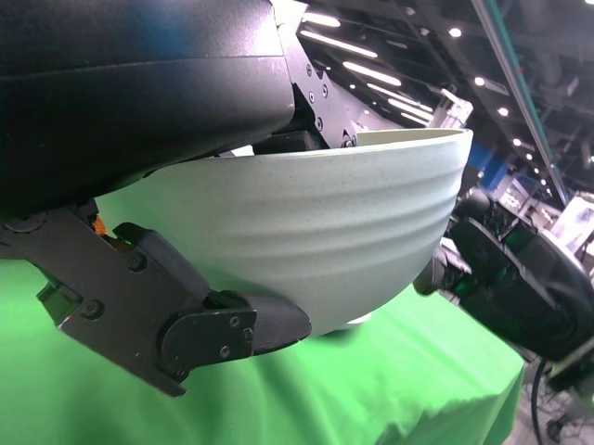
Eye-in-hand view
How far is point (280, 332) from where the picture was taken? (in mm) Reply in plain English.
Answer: The distance between the lens and point (280, 332) is 97 millimetres.
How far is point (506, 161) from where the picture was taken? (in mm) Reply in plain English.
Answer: The distance between the lens and point (506, 161) is 6032 millimetres.
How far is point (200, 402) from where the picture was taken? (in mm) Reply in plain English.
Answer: The distance between the lens and point (200, 402) is 251 millimetres.
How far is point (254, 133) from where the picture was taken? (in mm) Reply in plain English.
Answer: The distance between the lens and point (254, 133) is 67 millimetres.
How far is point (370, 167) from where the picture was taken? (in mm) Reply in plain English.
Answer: The distance between the lens and point (370, 167) is 89 millimetres.
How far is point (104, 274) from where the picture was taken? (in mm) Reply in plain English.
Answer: The distance between the lens and point (104, 274) is 64 millimetres.
